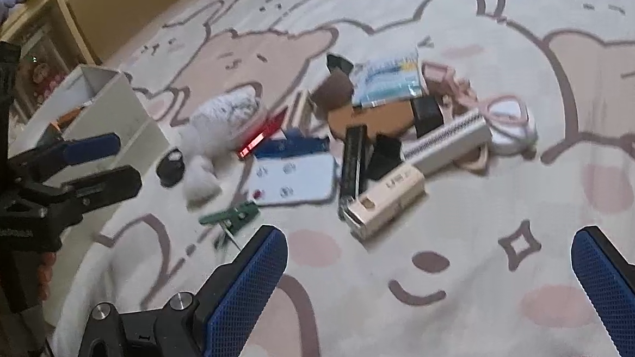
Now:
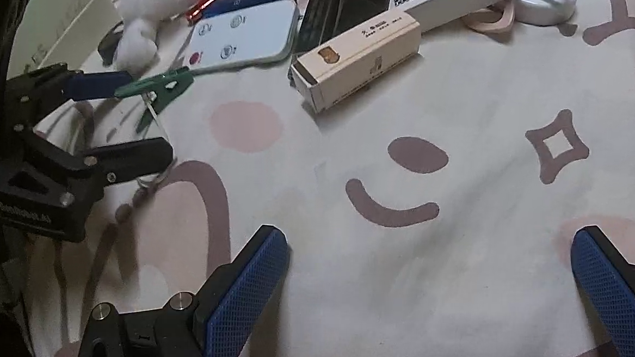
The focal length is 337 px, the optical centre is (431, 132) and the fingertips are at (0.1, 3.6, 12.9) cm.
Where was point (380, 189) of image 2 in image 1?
[409, 284]
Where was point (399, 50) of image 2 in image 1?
[412, 193]
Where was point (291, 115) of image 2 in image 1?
[344, 240]
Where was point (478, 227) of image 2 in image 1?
[471, 301]
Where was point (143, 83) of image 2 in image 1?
[221, 214]
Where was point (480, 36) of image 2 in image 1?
[466, 172]
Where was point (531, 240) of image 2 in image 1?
[505, 306]
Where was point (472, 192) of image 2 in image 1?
[467, 280]
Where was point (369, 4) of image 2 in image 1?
[387, 160]
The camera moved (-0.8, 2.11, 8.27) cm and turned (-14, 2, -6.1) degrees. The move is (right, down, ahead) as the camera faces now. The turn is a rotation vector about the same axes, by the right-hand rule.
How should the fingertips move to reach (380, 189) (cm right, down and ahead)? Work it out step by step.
Same point in image 1: (409, 284)
Lens distortion: small
With the camera's turn undone = (409, 284) rotated by (14, -2, 6.1) degrees = (388, 190)
Shift in x = 388 - 380 = 8 px, too small to triangulate
Depth by eye ≈ 12.3 cm
Right of the camera = (x - centre x) × depth / focal length = (380 - 431) × 12.3 / 337 = -1.9 cm
Down from the camera = (y - centre y) × depth / focal length = (189 - 132) × 12.3 / 337 = 2.1 cm
Offset = (right, down, depth) - fingertips = (-1.9, 2.1, 12.3) - (0.1, 3.6, 12.9) = (-2.0, -1.5, -0.6) cm
If I closed now, would that point be between the fingertips? maybe
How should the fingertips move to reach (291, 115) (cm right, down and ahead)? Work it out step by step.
Same point in image 1: (344, 240)
Lens distortion: small
With the camera's turn undone = (344, 240) rotated by (14, -2, 6.1) degrees = (329, 145)
Shift in x = 329 - 291 = 38 px
Pixels from centre = 329 - 431 = -102 px
Depth = (focal length × move right - pixels from centre × move ahead) / shift = (337 × (-0.8) - (-102) × 8.27) / 38 = (-269.6 - (-843.54)) / 38 = 573.94 / 38 = 15.1 cm
Right of the camera ≈ -6.6 cm
Down from the camera ≈ -0.8 cm
Offset = (right, down, depth) - fingertips = (-6.6, -0.8, 15.1) - (0.1, 3.6, 12.9) = (-6.7, -4.4, 2.2) cm
If I closed now, would that point be between the fingertips? no
